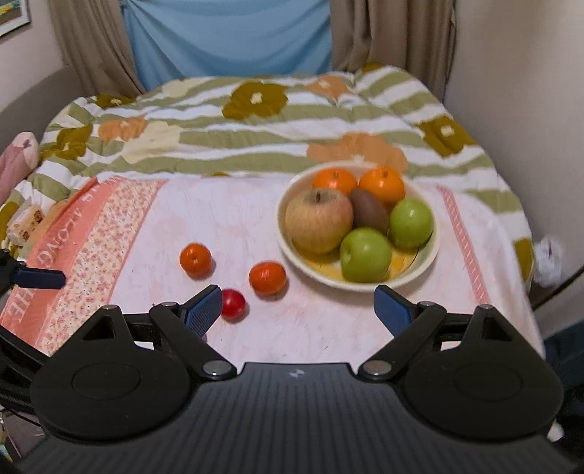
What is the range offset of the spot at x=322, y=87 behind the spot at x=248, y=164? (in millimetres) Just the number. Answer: 289
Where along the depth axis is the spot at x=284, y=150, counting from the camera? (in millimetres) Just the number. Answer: 753
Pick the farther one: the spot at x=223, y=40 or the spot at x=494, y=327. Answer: spot at x=223, y=40
